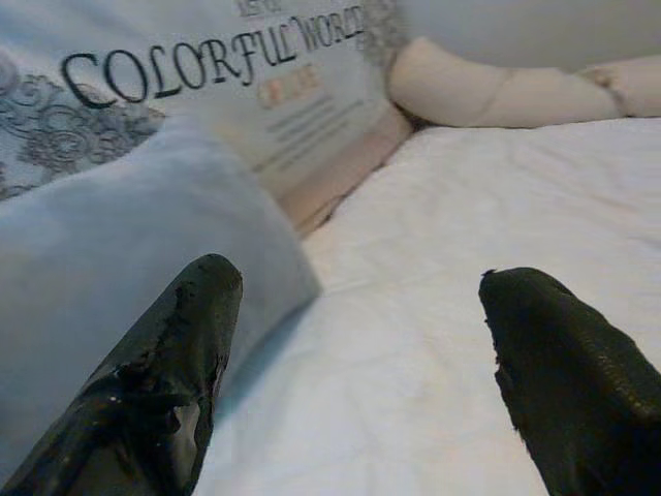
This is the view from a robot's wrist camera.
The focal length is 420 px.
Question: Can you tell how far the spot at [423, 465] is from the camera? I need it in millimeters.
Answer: 311 mm

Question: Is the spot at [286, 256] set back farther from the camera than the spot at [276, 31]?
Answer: No

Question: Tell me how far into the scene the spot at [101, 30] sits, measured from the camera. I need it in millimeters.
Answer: 459 mm

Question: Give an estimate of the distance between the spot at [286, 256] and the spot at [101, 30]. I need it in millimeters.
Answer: 320 mm

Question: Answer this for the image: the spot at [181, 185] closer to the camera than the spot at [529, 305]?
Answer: No

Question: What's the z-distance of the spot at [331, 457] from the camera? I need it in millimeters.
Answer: 330 mm

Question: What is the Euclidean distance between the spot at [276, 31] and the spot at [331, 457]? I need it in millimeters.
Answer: 638 mm

